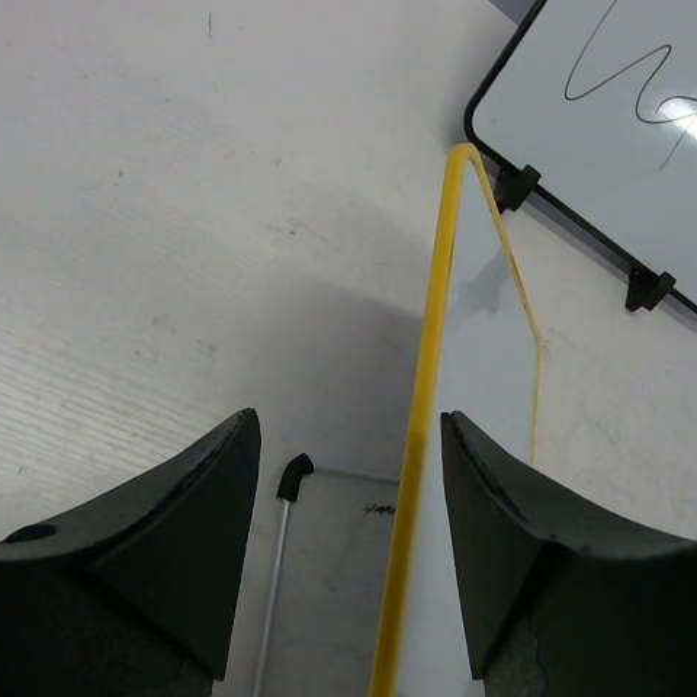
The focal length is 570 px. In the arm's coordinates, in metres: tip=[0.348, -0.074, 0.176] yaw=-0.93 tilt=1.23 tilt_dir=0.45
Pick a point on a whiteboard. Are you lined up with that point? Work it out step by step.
Whiteboard: at (675, 122)
Spot straight below the gripper: (209, 468)
Gap right in the picture ≈ 0.278 m
Gap up in the picture ≈ 0.248 m
Picture right, in the arm's axes = (cos(yaw), sin(yaw)) = (cos(-0.93), sin(-0.93)) = (0.598, -0.802)
Picture up, in the arm's axes = (-sin(yaw), cos(yaw)) = (0.802, 0.598)
Move = gap right * picture right + gap up * picture up = 0.278 * (0.598, -0.802) + 0.248 * (0.802, 0.598) = (0.365, -0.075) m
New position = tip + move = (0.348, -0.074) + (0.365, -0.075) = (0.713, -0.149) m
Distance to move = sqrt(0.365^2 + (-0.075)^2) = 0.373 m
Lined up (within 0.02 m)? 0.373 >= 0.02, so no
